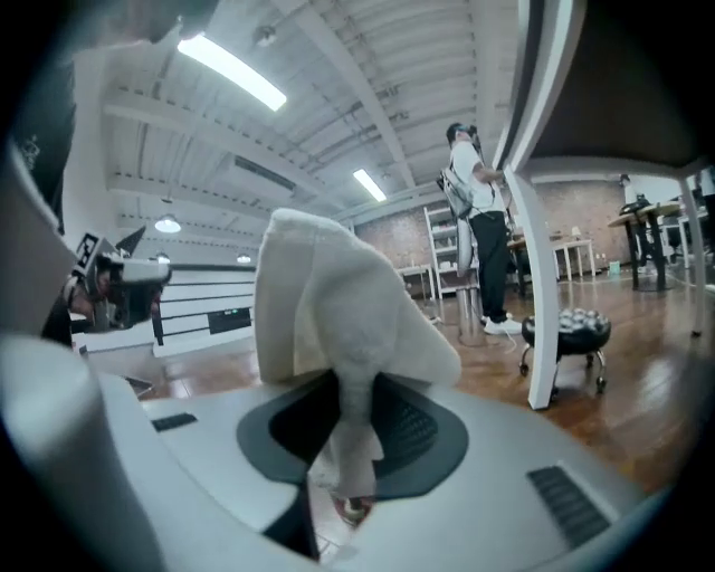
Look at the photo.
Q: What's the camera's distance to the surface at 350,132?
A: 222.6 cm
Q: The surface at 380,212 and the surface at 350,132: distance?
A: 241.2 cm
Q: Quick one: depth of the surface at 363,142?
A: 247.7 cm
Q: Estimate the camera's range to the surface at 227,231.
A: 481.0 cm
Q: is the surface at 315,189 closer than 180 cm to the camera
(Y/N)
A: N
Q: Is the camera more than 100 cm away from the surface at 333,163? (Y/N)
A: Y
